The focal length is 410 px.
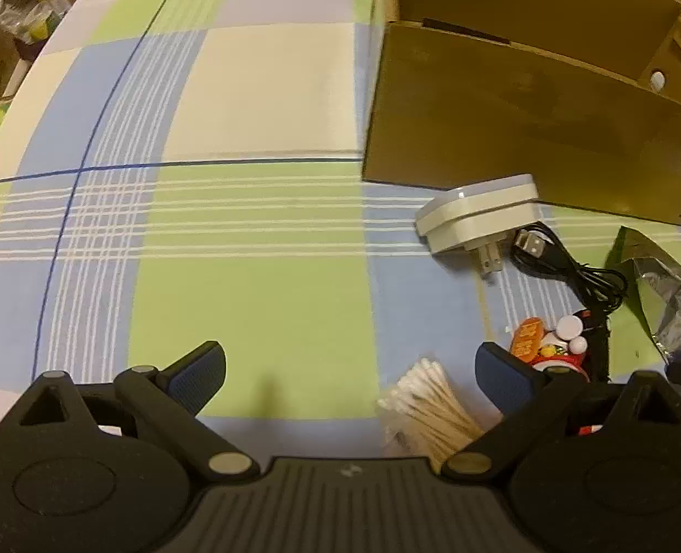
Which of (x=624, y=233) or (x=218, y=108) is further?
(x=218, y=108)

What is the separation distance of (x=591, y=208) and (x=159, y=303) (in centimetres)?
31.6

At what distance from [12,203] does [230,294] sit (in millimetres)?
214

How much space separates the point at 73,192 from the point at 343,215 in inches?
8.08

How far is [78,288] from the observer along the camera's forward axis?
230mm

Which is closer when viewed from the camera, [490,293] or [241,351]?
[241,351]

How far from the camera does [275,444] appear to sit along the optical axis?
0.674 feet

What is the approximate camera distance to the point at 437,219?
218 mm

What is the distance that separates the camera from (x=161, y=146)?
0.908 ft

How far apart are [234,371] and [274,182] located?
0.128 meters

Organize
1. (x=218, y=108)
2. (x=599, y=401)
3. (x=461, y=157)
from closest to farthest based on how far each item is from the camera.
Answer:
(x=599, y=401), (x=461, y=157), (x=218, y=108)

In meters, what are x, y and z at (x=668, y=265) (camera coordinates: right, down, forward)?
(0.221, -0.003, 0.212)

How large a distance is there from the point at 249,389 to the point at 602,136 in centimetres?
25.3

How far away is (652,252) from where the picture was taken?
218mm

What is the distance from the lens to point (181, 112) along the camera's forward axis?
291 millimetres

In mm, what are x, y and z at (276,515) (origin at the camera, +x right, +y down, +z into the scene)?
(-9, 34, 51)

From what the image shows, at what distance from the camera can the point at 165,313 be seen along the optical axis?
0.753ft

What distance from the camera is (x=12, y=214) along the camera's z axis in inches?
9.70

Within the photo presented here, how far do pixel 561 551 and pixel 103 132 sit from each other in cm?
36.2

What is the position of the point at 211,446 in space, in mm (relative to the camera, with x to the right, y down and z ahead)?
(-23, 31, 68)

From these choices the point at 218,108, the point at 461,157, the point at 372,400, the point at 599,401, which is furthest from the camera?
the point at 218,108

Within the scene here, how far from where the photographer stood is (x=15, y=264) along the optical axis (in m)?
0.232

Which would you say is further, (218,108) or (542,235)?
(218,108)
